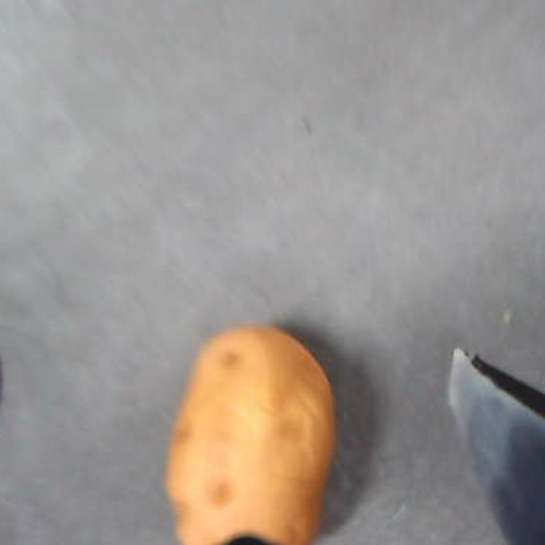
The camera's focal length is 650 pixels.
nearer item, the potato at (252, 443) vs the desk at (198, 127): potato
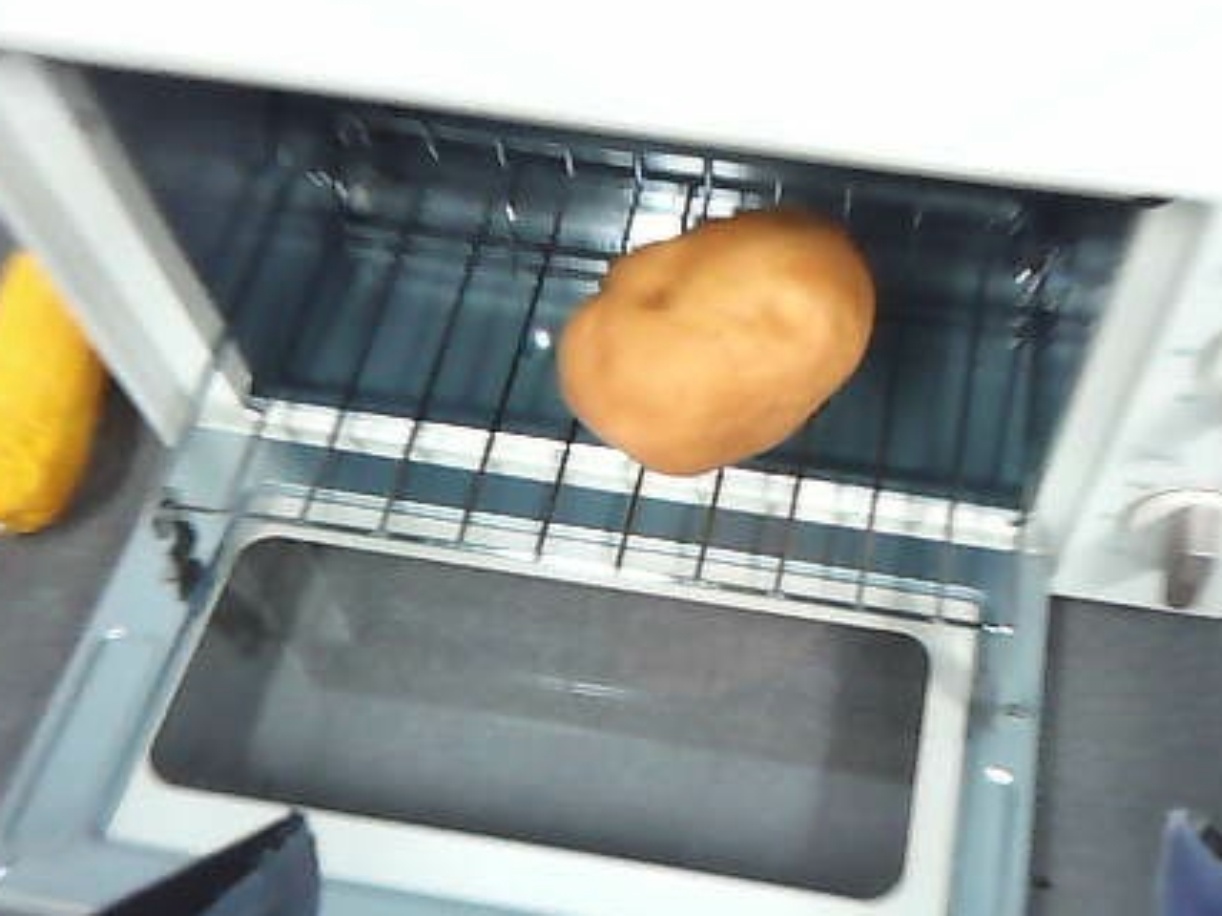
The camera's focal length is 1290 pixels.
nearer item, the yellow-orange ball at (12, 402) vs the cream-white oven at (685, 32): cream-white oven
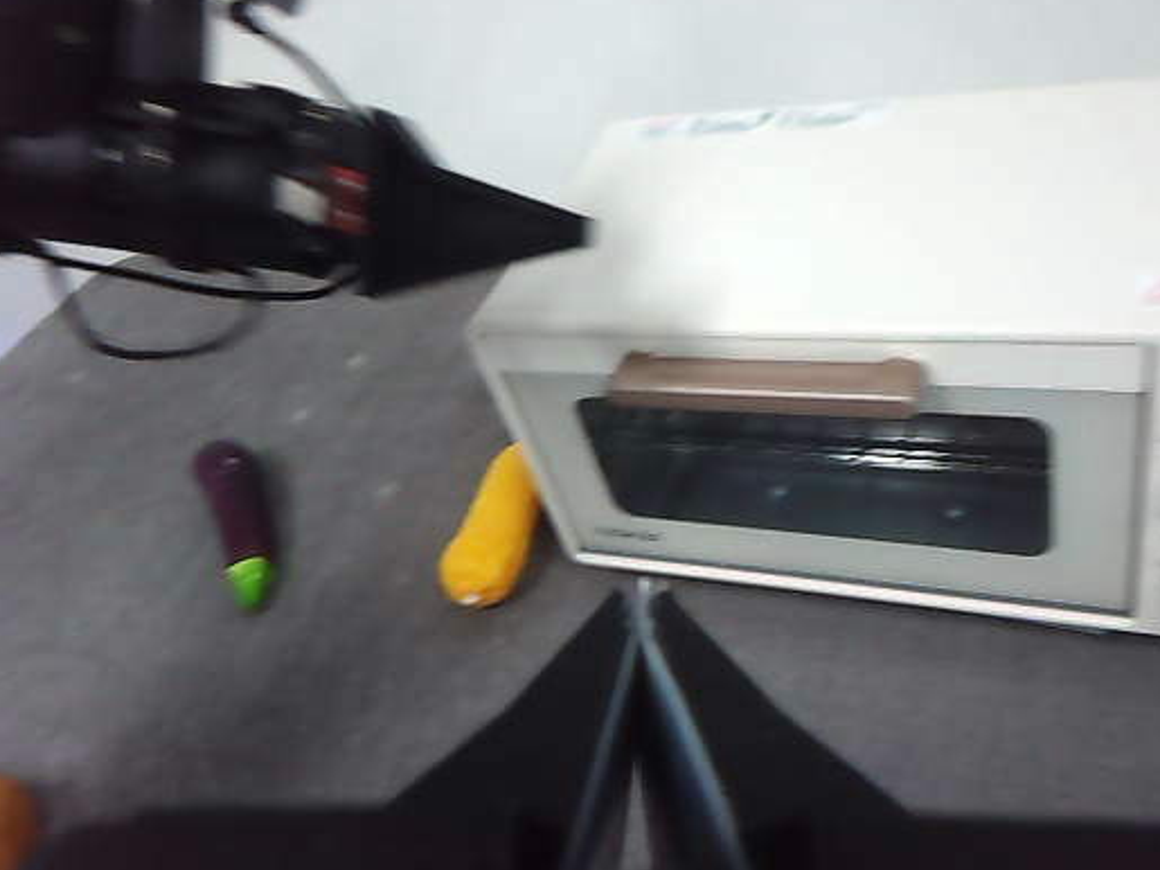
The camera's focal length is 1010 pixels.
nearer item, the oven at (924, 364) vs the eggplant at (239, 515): oven
